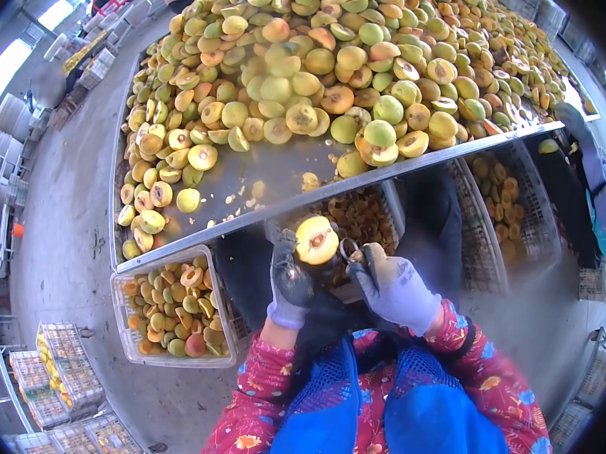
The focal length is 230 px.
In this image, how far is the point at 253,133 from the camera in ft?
1.57

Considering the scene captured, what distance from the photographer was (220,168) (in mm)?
510

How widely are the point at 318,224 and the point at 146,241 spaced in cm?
41.9

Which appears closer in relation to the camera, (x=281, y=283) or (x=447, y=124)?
(x=281, y=283)

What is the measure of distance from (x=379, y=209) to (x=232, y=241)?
0.43 metres

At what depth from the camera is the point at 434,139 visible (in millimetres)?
387

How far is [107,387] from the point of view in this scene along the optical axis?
80.2 cm

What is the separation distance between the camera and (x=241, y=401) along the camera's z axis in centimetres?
28.8

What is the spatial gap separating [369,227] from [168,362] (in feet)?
2.53

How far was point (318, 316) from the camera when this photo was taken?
1.489ft

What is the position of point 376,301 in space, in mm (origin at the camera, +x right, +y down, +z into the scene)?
(92, 91, 269)

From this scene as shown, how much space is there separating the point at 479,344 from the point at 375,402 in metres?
0.17

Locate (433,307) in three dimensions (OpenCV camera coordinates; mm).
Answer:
(176, 105, 261)

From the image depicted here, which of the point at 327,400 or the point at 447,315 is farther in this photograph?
the point at 447,315

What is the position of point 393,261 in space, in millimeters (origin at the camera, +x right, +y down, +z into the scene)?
(114, 43, 274)

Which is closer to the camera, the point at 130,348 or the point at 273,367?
the point at 273,367

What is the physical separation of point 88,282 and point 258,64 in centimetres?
161.3

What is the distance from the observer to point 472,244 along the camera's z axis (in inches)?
24.12

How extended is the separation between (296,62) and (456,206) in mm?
436

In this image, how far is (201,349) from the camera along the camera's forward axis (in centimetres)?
57.9

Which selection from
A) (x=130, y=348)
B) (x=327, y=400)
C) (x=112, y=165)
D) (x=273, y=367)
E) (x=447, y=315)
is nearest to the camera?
(x=327, y=400)

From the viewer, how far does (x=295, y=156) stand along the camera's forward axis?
0.49 metres

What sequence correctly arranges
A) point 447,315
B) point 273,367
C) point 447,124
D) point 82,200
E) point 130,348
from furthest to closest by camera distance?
point 82,200 → point 130,348 → point 447,124 → point 273,367 → point 447,315
